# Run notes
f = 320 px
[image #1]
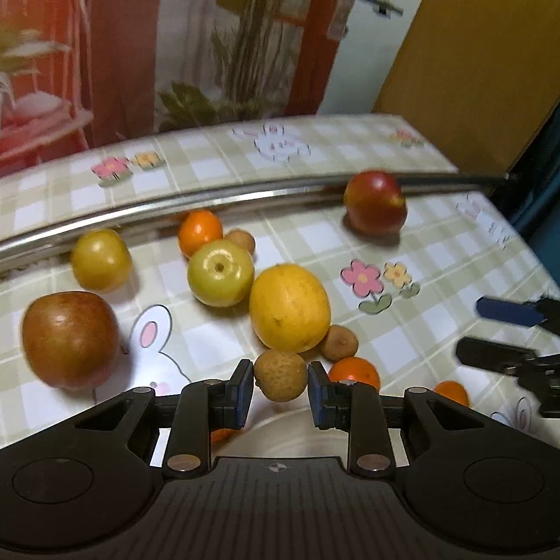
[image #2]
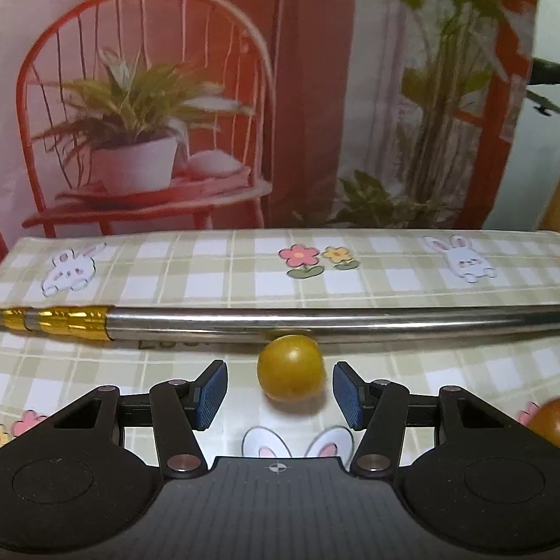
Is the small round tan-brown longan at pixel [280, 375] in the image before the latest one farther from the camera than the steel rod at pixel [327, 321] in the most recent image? no
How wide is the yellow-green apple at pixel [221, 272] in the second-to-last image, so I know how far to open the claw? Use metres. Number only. 0.046
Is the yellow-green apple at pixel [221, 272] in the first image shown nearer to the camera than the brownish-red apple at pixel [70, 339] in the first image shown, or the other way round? brownish-red apple
